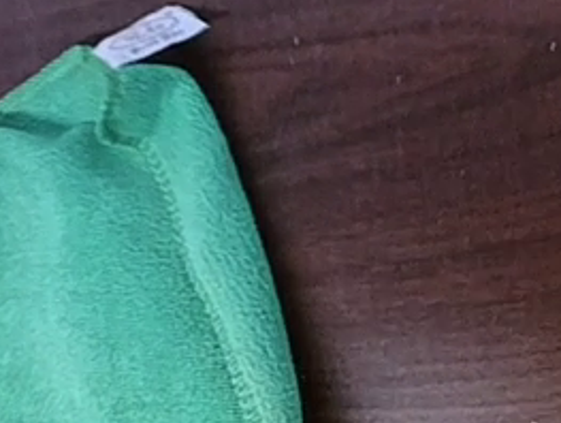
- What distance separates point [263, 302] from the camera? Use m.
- 0.215 metres
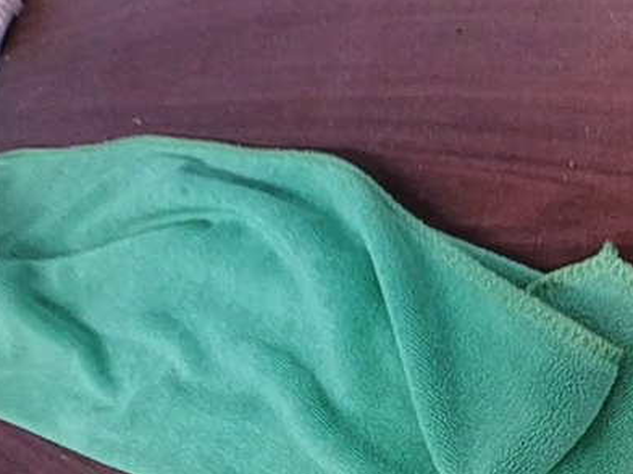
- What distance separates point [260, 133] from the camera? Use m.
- 0.270 metres
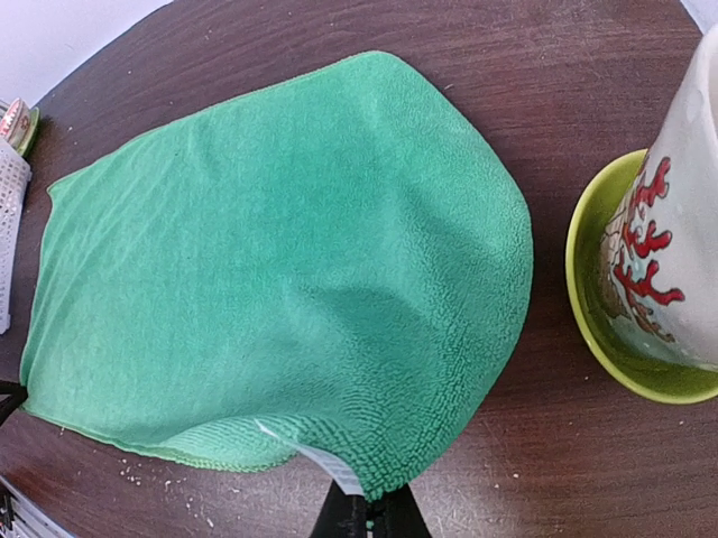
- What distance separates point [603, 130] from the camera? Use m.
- 0.194 metres
